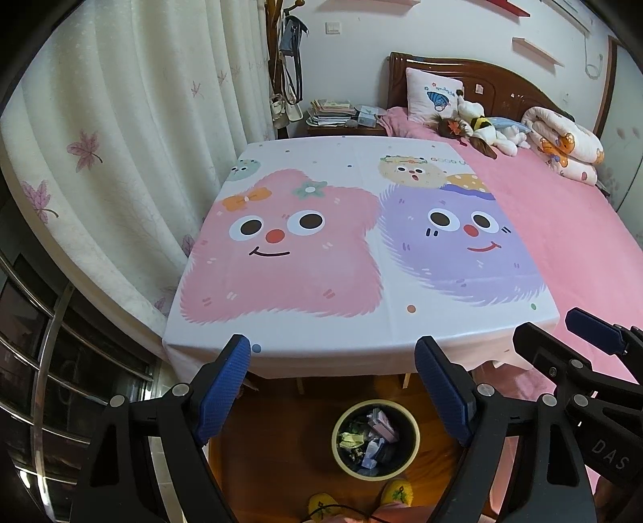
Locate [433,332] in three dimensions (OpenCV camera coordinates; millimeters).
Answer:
(139, 78, 315)

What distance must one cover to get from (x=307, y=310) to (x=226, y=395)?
0.839ft

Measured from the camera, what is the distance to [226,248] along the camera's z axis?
422mm

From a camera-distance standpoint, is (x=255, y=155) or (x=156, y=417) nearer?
(x=156, y=417)

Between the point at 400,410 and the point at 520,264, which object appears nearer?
the point at 520,264

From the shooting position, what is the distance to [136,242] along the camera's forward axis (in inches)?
13.64

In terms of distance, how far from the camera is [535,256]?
56.9 cm

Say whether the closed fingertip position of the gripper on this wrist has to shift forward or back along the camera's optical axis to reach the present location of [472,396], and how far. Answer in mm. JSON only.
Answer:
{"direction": "back", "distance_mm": 60}

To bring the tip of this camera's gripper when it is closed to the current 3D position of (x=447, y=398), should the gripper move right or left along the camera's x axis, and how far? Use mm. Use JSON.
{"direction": "right", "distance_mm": 44}

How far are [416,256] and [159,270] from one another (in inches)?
19.11

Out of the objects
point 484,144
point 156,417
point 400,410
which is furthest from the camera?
point 484,144

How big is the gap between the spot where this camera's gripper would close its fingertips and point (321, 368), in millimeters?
246

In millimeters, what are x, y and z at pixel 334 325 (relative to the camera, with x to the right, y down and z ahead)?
(3, 68, 328)

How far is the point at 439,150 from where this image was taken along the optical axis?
662mm

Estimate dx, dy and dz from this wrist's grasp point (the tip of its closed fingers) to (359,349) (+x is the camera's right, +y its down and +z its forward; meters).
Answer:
(0.036, 0.061, 0.180)

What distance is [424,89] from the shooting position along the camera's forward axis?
1.08 metres

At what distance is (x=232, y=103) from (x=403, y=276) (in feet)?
2.44

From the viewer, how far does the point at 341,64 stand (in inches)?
46.02

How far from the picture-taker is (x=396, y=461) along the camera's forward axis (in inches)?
22.20

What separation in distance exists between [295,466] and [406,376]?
0.53 metres

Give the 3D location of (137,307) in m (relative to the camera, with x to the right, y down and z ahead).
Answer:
(-0.316, 0.053, 0.310)

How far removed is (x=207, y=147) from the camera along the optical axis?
0.51m

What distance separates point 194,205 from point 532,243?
0.99 meters

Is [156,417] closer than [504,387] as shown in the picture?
Yes

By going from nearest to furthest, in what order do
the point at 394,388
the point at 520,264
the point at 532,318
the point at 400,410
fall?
the point at 532,318 < the point at 520,264 < the point at 400,410 < the point at 394,388

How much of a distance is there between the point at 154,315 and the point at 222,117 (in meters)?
0.55

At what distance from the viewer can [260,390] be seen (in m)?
0.85
